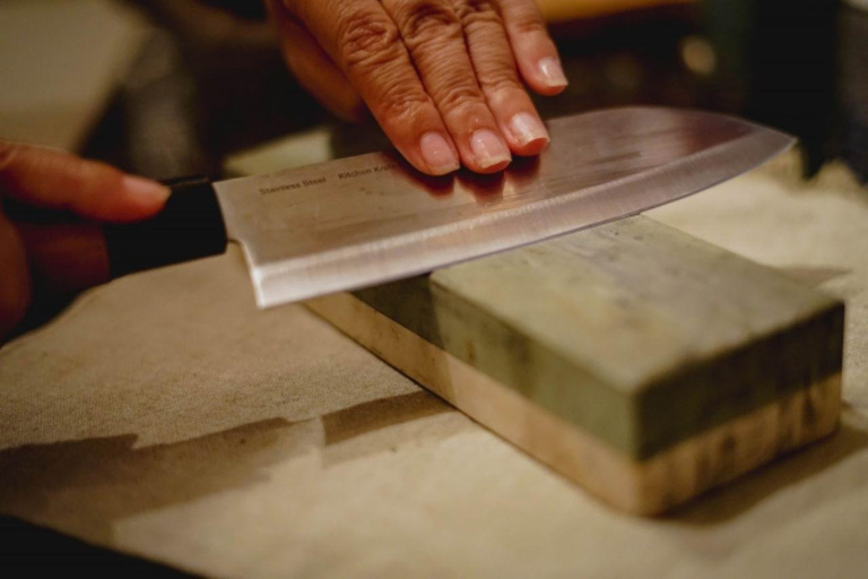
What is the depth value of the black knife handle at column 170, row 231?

0.375 m

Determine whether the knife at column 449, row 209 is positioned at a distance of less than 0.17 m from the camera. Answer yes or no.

No

